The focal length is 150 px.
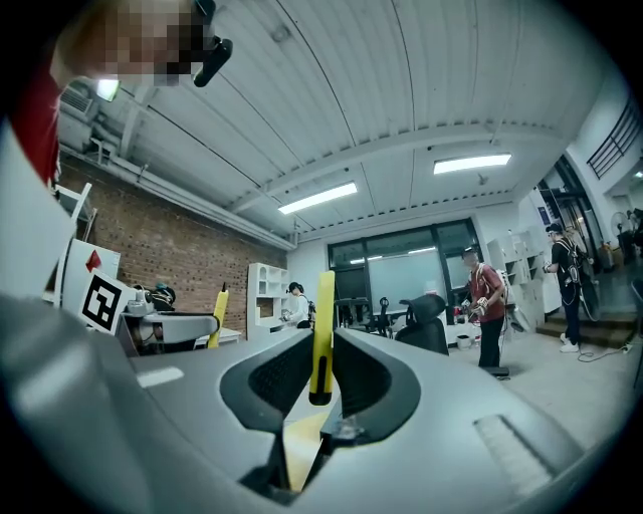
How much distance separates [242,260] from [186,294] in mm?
1217

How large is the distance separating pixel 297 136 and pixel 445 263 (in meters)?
3.457

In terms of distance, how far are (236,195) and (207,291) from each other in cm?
165.0

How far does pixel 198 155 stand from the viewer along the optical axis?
4.479 feet

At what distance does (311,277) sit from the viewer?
3.591 metres

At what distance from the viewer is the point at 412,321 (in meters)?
0.773

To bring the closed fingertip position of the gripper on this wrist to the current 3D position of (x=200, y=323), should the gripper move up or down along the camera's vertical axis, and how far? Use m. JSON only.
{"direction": "down", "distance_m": 0.038}

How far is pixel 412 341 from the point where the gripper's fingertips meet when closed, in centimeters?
83.3

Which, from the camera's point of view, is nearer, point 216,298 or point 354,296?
point 216,298

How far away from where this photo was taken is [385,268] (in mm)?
3260

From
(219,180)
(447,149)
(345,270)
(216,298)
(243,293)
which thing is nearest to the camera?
(447,149)

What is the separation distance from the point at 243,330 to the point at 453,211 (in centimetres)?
474.9

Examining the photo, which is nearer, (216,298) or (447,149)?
(447,149)

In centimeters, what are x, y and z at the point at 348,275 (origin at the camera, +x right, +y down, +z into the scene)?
(57.4, 50.6, 358.6)

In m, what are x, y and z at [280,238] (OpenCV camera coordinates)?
(-0.954, -0.356, 3.240)

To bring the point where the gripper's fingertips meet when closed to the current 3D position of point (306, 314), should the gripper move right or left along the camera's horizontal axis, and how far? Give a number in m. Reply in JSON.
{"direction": "left", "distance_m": 0.293}

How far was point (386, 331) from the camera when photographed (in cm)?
253.1

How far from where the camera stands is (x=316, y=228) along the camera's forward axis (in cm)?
371.4

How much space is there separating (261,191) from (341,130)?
1386 mm

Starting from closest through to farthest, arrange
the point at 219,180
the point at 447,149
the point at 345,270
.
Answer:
the point at 447,149, the point at 219,180, the point at 345,270

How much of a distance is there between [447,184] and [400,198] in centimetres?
90.5

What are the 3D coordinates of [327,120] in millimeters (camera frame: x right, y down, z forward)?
(28, -1374, 1255)

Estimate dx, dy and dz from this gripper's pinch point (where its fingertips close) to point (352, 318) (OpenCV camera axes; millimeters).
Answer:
(652, 1434, 3206)

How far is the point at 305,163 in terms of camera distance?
1801 mm

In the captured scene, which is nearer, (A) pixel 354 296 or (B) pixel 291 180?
(B) pixel 291 180

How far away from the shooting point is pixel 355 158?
1.534m

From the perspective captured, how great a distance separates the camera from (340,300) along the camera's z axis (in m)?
3.529
